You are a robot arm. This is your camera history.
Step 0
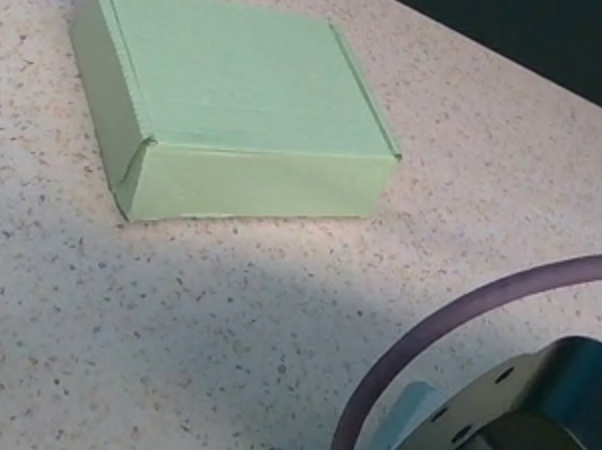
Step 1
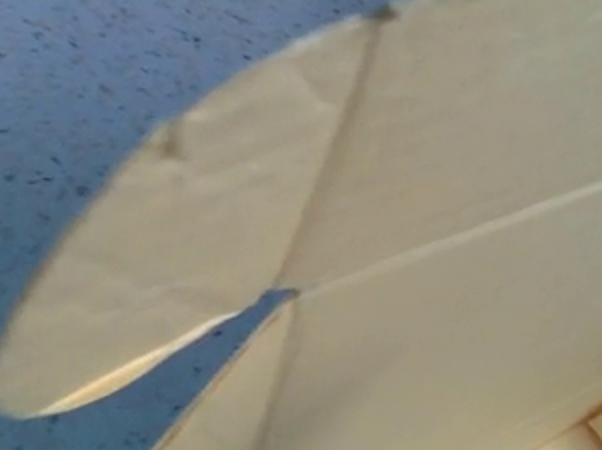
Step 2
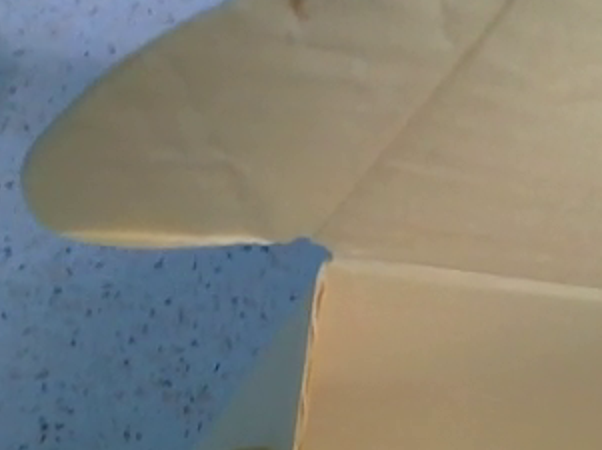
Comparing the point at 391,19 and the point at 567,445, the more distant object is the point at 567,445.
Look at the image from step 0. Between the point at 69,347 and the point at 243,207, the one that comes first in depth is the point at 69,347.
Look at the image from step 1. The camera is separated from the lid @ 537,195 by 96mm.
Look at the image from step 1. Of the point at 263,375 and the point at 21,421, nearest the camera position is the point at 263,375.
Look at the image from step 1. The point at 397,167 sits 76mm from the camera.
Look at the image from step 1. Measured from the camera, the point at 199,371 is 226mm away.
